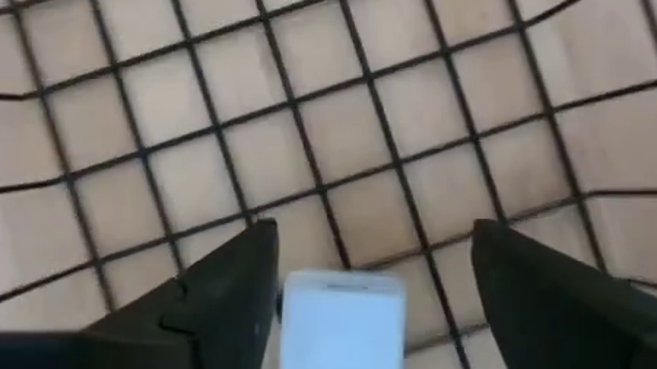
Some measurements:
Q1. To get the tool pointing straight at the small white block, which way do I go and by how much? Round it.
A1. Left by 0 inches and down by 1 inch.

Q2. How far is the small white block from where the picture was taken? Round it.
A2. Approximately 5 inches.

